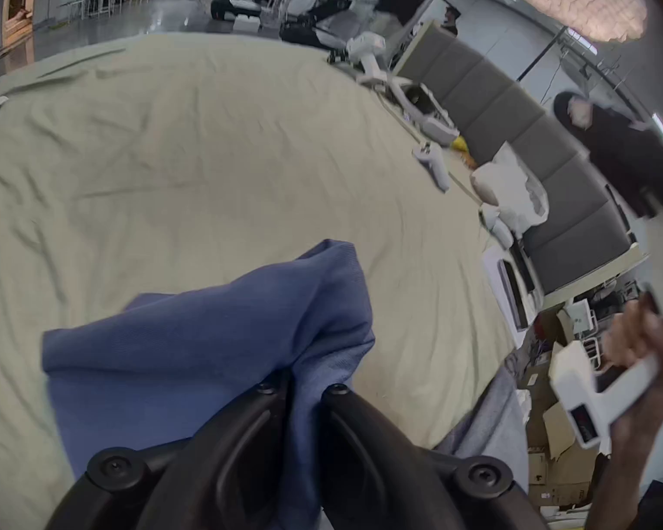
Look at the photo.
Operator: farther from camera: point column 406, row 394 or point column 423, row 344?
Robot: point column 423, row 344
Operator: farther from camera: point column 465, row 84 or point column 175, row 232?
Robot: point column 465, row 84
Operator: farther from camera: point column 389, row 90 or point column 440, row 173?
Robot: point column 389, row 90
Operator: Guess how far point column 155, row 102 is from the lens.
Robot: approximately 25.5 centimetres
Operator: Distance of point column 155, row 102 relative to point column 175, row 232?
Robot: approximately 25.8 centimetres
Operator: Give the 3D distance separating point column 406, row 394 and point column 389, row 90.
Robot: approximately 84.8 centimetres
